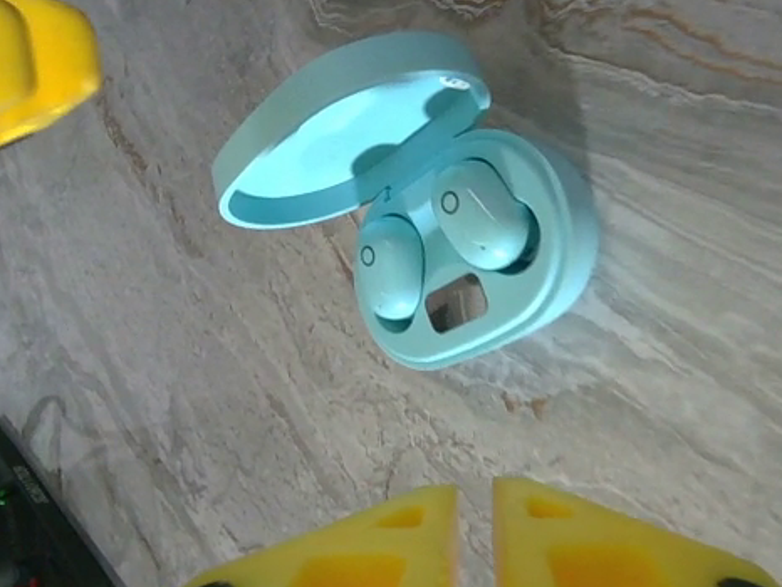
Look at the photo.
With the light blue charging case at (359, 129) as the goal, is the required motion of the light blue earbud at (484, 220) to the left or to the right in the image?
[A] left
[B] right

[A] left

Looking at the picture, is the light blue earbud down or up from the light blue charging case at (359, 129)? Just say which.
[A] down
[B] up

[A] down

Moving forward 4 cm, would the gripper's fingertips go farther than the light blue charging case at (359, 129)?
[A] Yes
[B] No

[B] No

